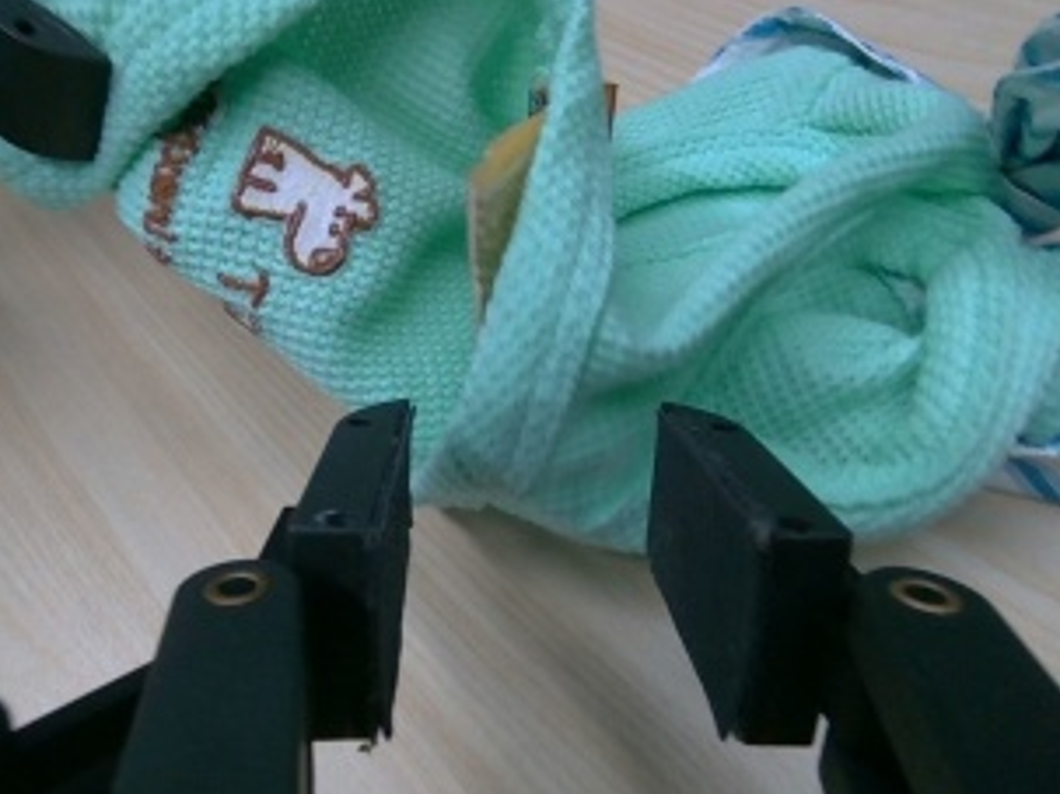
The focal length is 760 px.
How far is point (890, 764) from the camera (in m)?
0.060
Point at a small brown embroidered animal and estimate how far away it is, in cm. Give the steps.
Pixel: (306, 197)
Endpoints: (240, 180), (360, 229)
Size in pixels = sqrt((360 - 240)^2 + (229 - 180)^2) = 130 px
Actual size ≈ 2.2 cm
Depth = focal length * actual size / size in pixels = 760 * 2.2 / 130 = 12.9 cm
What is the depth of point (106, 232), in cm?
23.0
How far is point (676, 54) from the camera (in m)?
0.234
